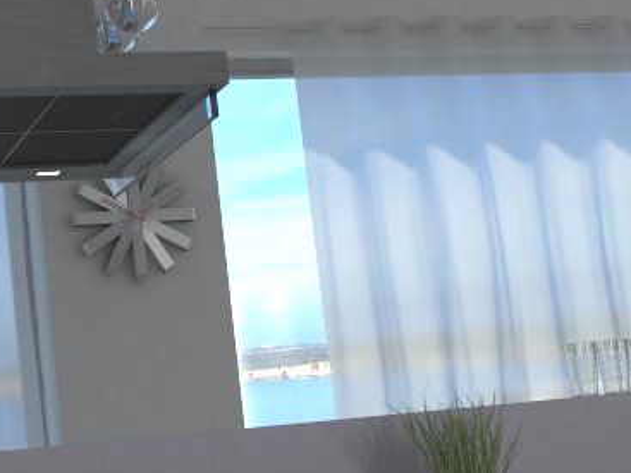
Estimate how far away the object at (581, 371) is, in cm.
335.6
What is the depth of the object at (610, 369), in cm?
338.1
